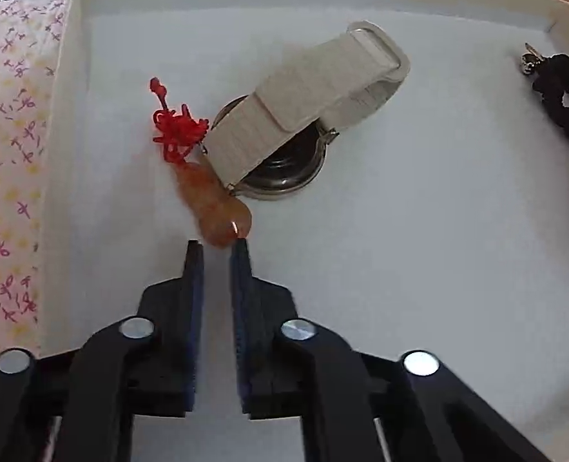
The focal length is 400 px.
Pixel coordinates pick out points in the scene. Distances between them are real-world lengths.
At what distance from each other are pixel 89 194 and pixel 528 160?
0.209m

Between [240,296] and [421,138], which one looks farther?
[421,138]

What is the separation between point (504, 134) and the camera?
18.3cm

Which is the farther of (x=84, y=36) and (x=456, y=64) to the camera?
(x=456, y=64)

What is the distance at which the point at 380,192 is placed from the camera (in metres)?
0.156

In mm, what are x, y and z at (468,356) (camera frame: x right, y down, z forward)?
(75, 53, 144)

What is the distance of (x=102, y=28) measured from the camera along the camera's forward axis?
0.152 m

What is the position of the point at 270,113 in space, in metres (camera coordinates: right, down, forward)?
(-0.004, -0.037, 0.122)

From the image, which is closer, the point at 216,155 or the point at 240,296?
the point at 240,296

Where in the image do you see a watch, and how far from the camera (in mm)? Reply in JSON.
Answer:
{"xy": [290, 163], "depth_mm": 141}

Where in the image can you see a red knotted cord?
(178, 128)

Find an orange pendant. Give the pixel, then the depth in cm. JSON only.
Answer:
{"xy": [216, 212], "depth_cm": 13.5}

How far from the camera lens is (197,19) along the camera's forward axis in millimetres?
164

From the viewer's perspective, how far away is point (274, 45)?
0.168m

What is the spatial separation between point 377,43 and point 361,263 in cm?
8.0

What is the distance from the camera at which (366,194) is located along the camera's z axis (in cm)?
15.5

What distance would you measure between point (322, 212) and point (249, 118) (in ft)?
0.150

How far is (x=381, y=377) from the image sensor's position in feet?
0.254

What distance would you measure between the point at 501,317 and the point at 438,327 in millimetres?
35

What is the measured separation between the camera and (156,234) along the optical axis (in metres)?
0.133
